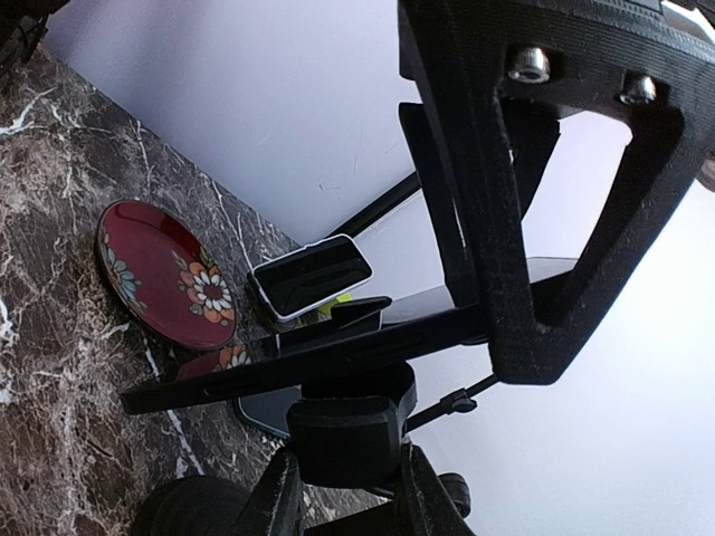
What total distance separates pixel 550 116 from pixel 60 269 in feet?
0.971

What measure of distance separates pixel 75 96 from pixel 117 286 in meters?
0.278

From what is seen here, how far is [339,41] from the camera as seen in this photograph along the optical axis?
54.0 cm

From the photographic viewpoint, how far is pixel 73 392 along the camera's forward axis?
0.563ft

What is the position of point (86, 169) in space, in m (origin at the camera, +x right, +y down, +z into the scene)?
(-0.248, -0.095, 0.298)

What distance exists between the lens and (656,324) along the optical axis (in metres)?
0.522

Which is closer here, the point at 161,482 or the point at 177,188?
the point at 161,482

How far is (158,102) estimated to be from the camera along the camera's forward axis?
1.555 feet

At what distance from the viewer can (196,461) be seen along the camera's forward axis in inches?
8.78

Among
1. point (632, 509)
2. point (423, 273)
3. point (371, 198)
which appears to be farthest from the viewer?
point (371, 198)

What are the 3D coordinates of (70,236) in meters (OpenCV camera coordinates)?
(-0.210, -0.025, 0.238)

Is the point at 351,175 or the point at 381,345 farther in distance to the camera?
the point at 351,175

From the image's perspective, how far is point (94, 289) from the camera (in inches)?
9.24

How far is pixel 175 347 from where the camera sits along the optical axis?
281mm

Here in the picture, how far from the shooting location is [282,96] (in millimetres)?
572

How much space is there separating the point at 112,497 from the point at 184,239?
26.3 centimetres

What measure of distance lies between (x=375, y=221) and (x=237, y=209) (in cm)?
37.5
